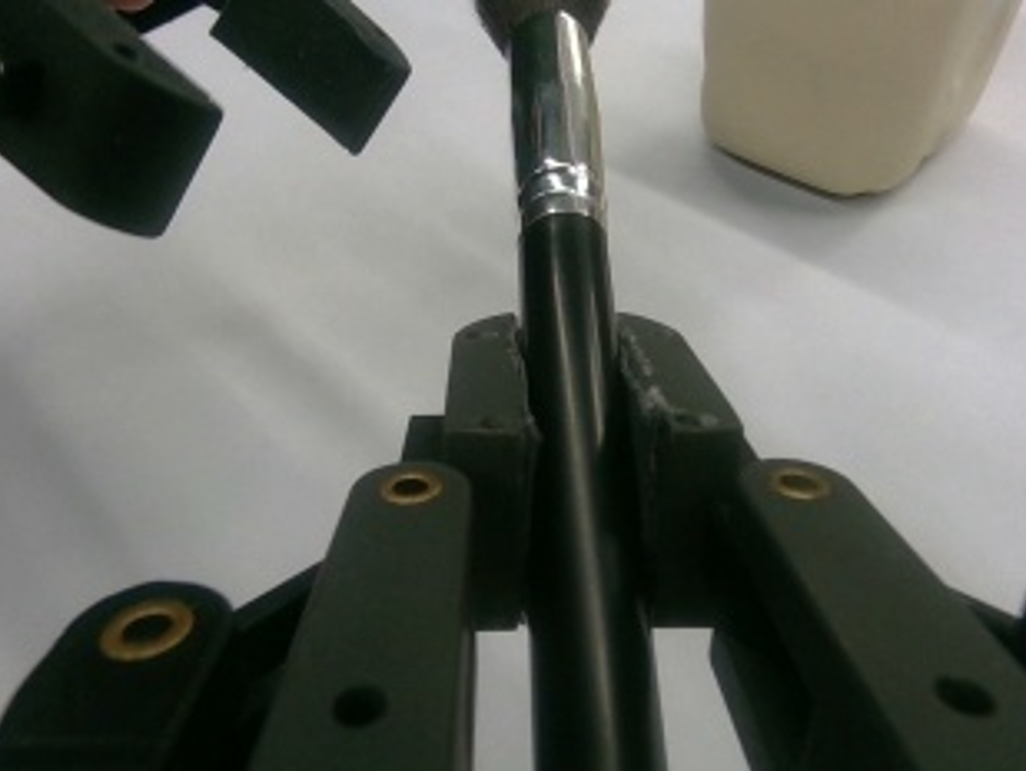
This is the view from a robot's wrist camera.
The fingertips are 85 mm off the table.
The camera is 179 mm above the table.
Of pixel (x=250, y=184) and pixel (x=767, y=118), pixel (x=767, y=118) is higher.
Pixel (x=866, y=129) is 34 mm above the table.
